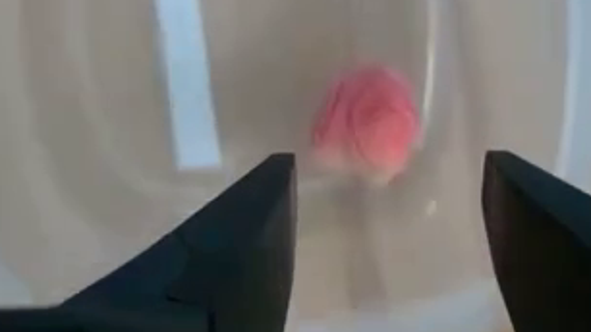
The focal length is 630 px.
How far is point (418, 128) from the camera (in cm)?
19.8
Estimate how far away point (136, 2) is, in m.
0.189
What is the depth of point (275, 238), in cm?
8.5
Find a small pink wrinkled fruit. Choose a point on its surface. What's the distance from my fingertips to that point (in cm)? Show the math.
Where the fingertips would meet: at (402, 182), depth ≈ 10.9 cm
Small pink wrinkled fruit: at (367, 124), depth ≈ 19.4 cm
Forward = object depth - fingertip depth = 19.4 - 10.9 = 8.5 cm
Right of the fingertips ≈ -0.2 cm
Down from the fingertips ≈ -0.3 cm
Distance = √(forward² + right² + down²) = √(8.5² + (-0.2)² + (-0.3)²) = 8.5 cm
